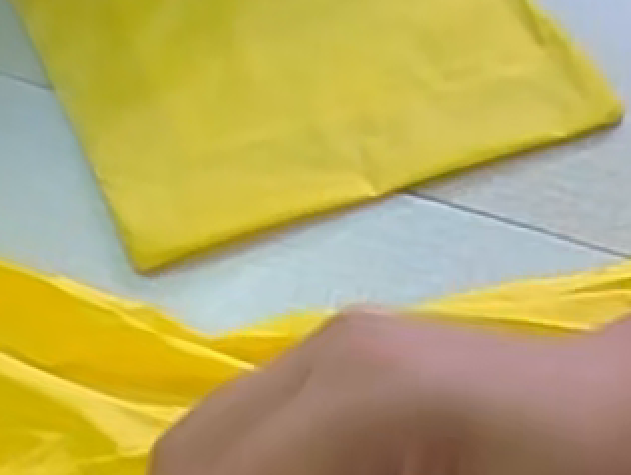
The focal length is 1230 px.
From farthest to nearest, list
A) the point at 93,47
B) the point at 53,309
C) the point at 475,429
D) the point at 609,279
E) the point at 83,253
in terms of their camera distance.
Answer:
the point at 93,47, the point at 83,253, the point at 609,279, the point at 53,309, the point at 475,429

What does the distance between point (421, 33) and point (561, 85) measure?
8.6 cm

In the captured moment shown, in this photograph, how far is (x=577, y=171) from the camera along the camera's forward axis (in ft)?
2.025

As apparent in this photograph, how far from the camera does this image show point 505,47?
678mm

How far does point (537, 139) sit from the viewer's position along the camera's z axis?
2.086 ft

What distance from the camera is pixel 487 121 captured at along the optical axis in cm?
63.8

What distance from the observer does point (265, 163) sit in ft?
2.035

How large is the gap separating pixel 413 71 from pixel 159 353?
272mm

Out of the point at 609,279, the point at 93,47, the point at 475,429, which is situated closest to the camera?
the point at 475,429

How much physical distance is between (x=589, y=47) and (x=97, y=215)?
0.294 m

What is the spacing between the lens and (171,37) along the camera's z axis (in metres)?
0.662

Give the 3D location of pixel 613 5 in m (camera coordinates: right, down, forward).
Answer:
(0.175, -0.136, 0.713)

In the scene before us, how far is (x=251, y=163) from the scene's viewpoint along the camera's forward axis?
0.619 m

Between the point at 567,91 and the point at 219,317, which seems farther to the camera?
the point at 567,91

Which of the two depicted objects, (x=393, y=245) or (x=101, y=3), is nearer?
(x=393, y=245)

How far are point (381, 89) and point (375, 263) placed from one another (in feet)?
0.393

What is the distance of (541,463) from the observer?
9.54 inches

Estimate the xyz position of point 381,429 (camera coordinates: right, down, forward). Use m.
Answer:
(0.013, 0.037, 0.237)

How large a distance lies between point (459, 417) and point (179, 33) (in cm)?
46.0

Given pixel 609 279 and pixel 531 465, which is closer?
pixel 531 465

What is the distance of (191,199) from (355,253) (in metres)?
0.086

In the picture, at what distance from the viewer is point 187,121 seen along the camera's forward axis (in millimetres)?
627

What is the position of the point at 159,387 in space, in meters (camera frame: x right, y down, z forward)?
(-0.058, 0.055, 0.453)
